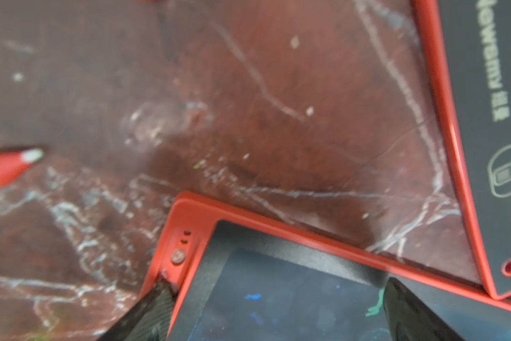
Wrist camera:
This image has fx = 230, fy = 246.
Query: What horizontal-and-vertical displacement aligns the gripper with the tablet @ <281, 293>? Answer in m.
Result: right by 0.002m, down by 0.002m
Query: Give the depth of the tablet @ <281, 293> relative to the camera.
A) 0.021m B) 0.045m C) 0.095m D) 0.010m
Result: C)
